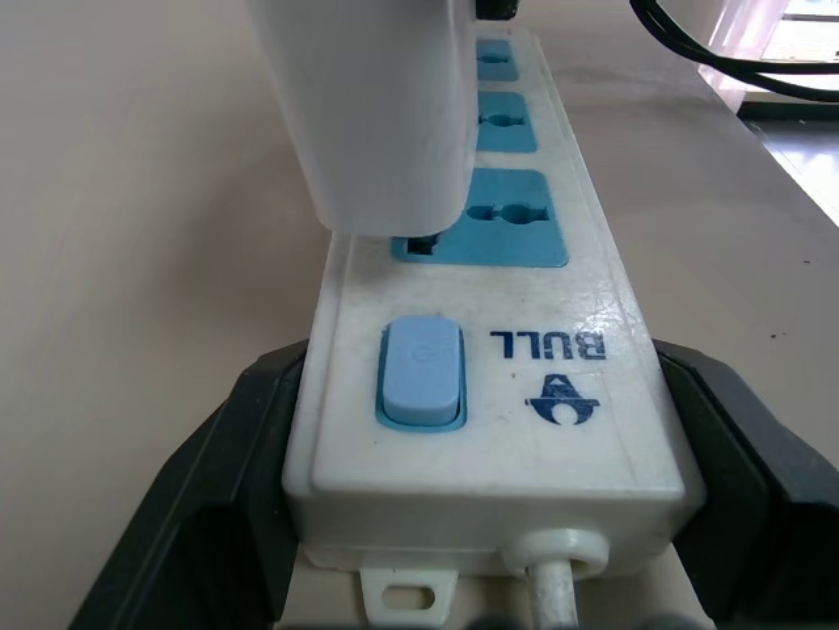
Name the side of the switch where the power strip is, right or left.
right
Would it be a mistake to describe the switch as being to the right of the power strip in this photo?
yes
